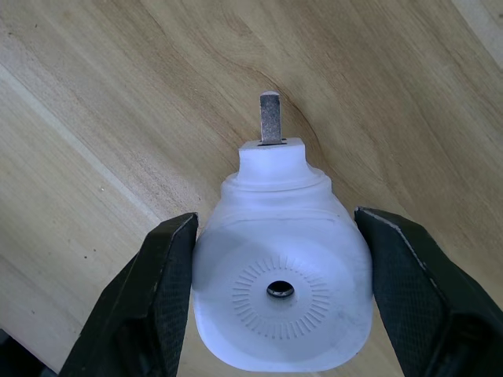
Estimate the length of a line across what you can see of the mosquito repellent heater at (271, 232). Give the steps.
Real size ≈ 4.5 cm
Edge pixels: (203, 232), (358, 232)
Apparent size = 358 - 203 = 155 px
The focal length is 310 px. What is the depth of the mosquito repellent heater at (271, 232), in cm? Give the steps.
Distance = focal length × real size / apparent size = 310 × 4.5 / 155 = 9.0 cm
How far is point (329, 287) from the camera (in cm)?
8.6
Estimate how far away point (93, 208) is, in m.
0.130
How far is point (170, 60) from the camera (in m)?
0.112
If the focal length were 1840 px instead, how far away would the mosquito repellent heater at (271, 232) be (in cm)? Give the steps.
Distance = focal length × real size / apparent size = 1840 × 4.5 / 155 = 53.4 cm
